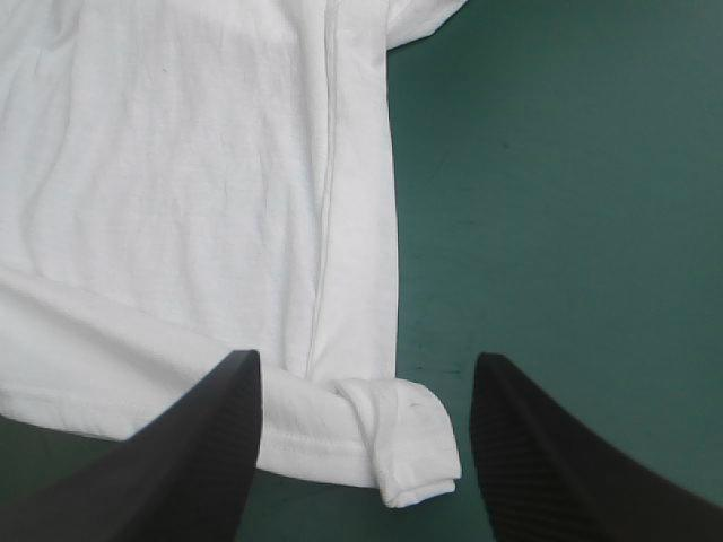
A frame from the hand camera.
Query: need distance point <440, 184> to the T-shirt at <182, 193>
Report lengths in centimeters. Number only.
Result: 15.7
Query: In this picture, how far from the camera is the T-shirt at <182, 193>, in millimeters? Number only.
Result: 341
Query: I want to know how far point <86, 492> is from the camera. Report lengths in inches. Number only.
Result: 2.7
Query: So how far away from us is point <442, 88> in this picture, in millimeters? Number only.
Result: 359
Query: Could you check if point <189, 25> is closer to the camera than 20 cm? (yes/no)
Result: No
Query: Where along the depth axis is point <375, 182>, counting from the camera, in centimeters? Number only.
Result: 32.6
